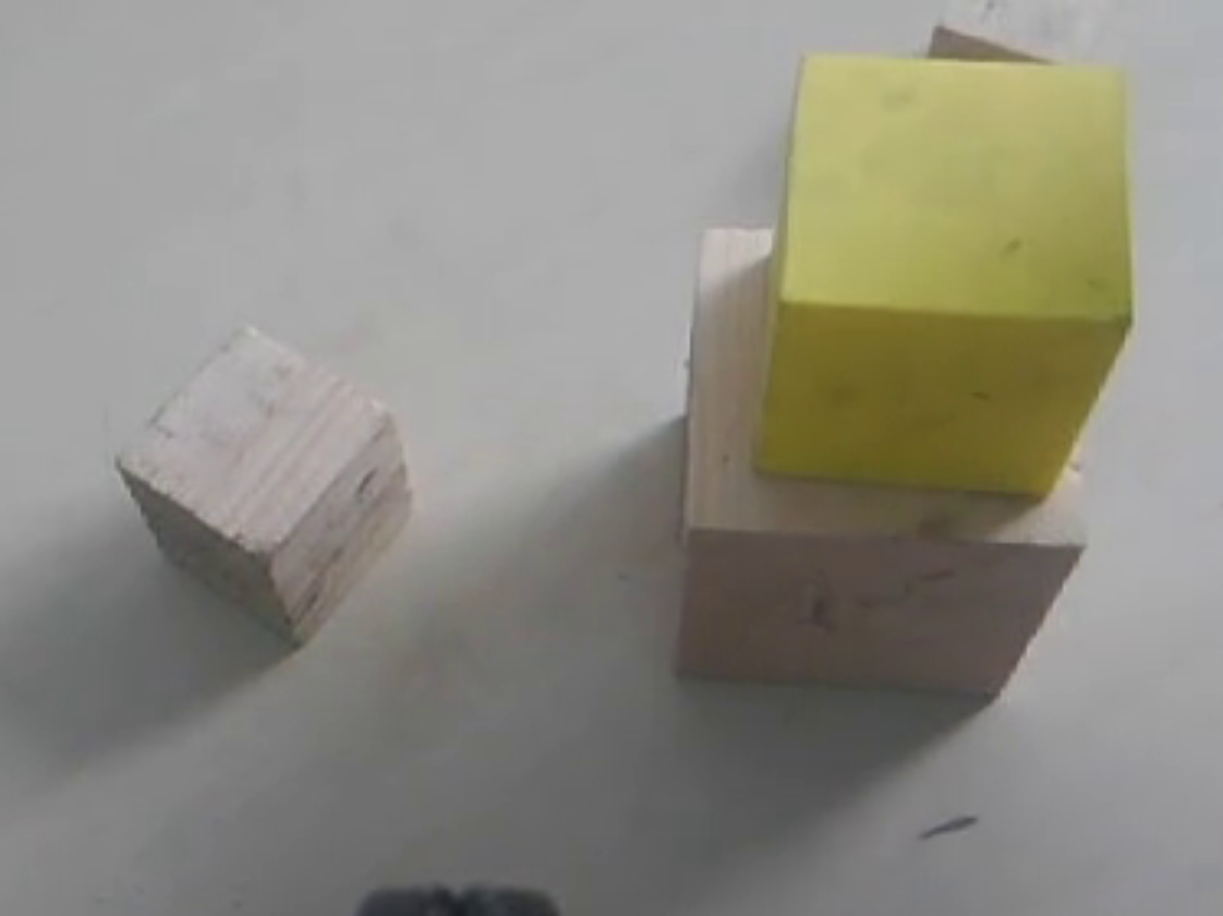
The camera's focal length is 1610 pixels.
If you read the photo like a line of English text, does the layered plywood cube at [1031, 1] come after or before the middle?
after
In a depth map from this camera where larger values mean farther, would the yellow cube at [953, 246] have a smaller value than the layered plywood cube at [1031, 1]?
yes
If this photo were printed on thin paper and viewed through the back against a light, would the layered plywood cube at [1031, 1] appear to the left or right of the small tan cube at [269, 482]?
left
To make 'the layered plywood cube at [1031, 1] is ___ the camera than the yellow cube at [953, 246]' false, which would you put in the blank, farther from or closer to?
closer to
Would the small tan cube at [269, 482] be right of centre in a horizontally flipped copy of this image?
yes
